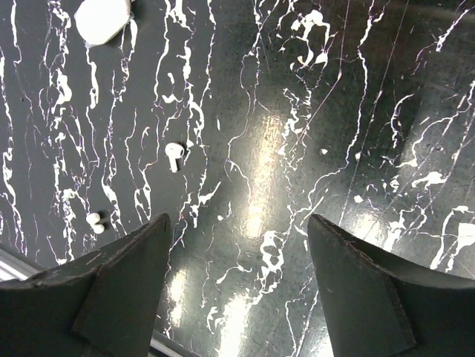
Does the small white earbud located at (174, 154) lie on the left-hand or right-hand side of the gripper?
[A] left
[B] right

A

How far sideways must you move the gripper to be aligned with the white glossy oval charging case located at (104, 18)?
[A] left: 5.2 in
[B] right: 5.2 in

A

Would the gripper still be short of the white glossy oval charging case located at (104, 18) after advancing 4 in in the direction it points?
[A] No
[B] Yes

B

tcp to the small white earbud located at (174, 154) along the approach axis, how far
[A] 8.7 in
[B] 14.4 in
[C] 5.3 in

C

